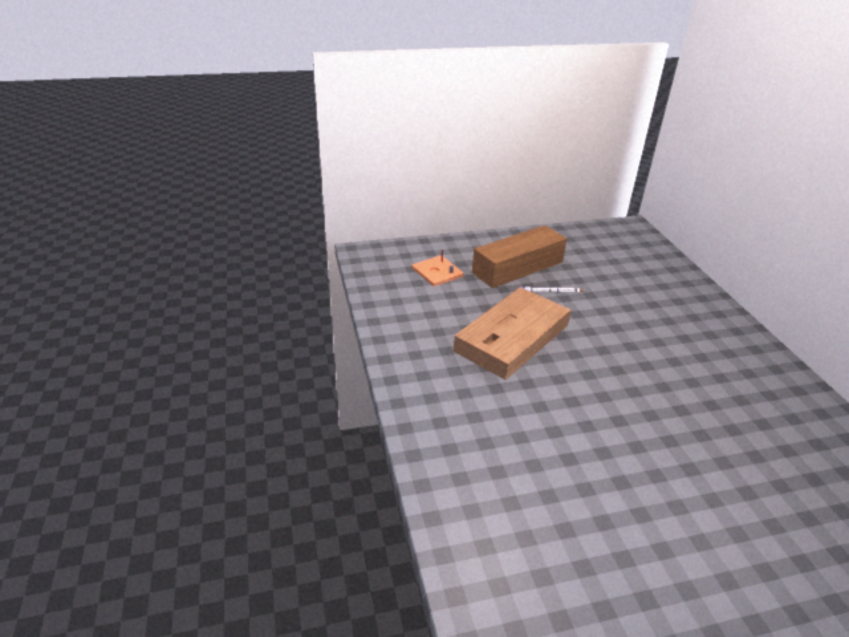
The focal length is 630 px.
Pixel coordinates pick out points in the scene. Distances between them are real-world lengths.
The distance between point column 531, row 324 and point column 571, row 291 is 20.0 centimetres.
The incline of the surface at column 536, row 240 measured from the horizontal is 1 deg.
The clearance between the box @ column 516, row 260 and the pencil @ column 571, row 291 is 3.2 centimetres.
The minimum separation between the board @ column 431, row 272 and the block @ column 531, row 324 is 14.2 centimetres.
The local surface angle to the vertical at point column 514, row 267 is 0 deg.
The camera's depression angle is 37 deg.
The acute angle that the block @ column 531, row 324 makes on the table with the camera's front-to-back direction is 39 deg.
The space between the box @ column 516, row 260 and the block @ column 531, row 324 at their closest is 6.6 centimetres.
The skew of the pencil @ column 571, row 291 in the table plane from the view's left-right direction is 1 deg.
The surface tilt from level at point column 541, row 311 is 0 deg.
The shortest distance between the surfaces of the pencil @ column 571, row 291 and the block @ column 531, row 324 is 3.5 centimetres.
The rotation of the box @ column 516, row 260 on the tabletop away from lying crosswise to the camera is 34 deg.
